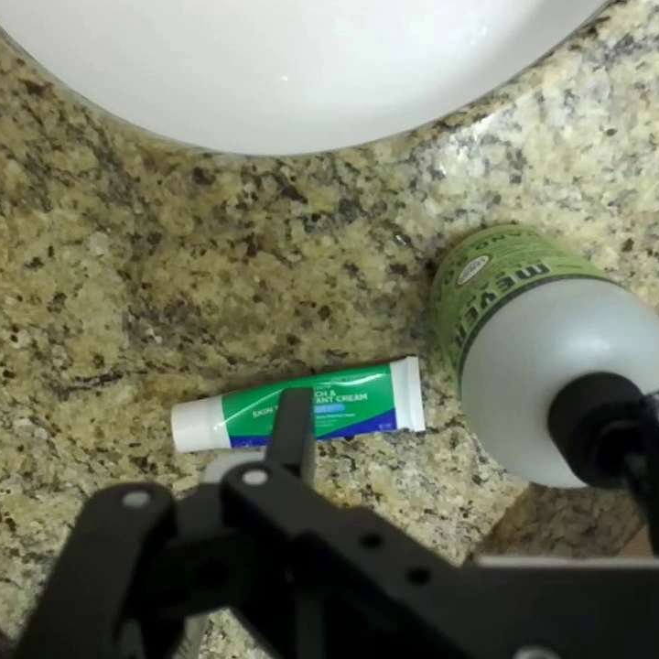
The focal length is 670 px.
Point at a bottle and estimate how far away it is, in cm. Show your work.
Location: (560, 349)
Endpoints: (469, 424), (610, 279)
Span in the image = √((610 - 469)² + (424 - 279)²) = 202 px
Physical span ≈ 6.1 cm
Distance = focal length · physical span / span in the image = 670 · 6.1 / 202 = 20.2 cm
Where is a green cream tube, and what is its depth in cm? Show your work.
Location: (369, 401)
Endpoints: (171, 416), (421, 393)
Span in the image = √((421 - 171)² + (416 - 393)²) = 251 px
Physical span ≈ 11.4 cm
Distance = focal length · physical span / span in the image = 670 · 11.4 / 251 = 30.4 cm
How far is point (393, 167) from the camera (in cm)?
28.9
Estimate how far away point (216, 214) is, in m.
0.293
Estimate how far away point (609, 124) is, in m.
0.287
